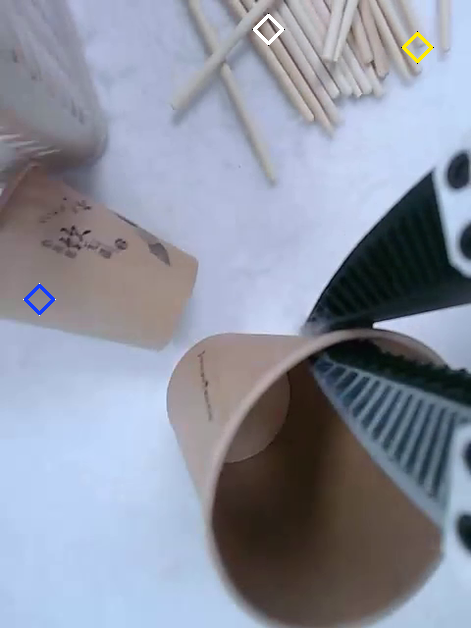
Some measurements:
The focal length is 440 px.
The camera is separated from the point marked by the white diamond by 23.0 cm.
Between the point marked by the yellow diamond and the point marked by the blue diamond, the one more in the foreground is the point marked by the blue diamond.
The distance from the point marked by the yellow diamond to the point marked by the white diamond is 8.3 cm.
